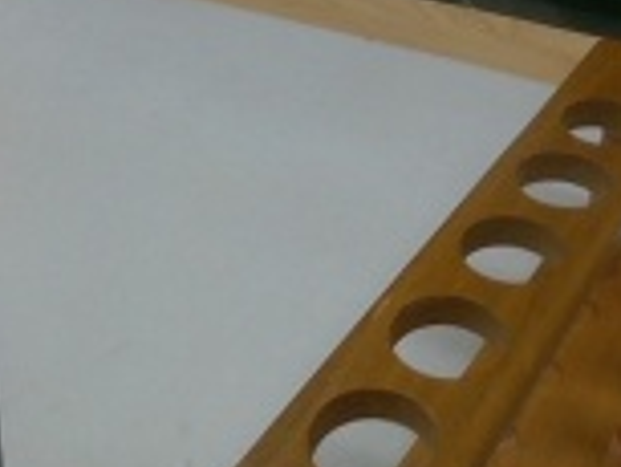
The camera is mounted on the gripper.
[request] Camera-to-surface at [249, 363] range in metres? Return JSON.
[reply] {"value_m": 0.283}
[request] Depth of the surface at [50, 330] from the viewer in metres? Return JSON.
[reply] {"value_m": 0.299}
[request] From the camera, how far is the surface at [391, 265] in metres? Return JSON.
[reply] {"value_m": 0.316}
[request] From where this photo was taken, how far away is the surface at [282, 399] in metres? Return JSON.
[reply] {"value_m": 0.270}
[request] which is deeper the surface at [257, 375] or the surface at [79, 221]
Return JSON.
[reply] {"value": "surface at [79, 221]"}
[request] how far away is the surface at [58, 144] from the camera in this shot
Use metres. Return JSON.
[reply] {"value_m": 0.392}
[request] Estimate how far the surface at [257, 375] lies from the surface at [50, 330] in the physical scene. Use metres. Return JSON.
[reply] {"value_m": 0.075}
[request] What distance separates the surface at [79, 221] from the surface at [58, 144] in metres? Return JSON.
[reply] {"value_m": 0.059}
